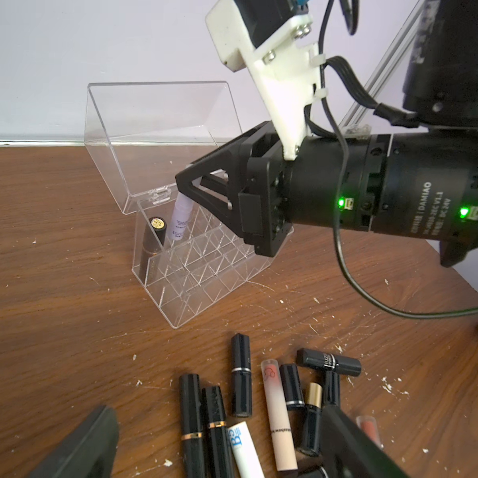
Please report the distance between the fingertips and the white tube @ [179, 219].
a) 37.6 centimeters
b) 11.9 centimeters
c) 67.0 centimeters
d) 21.1 centimeters
d)
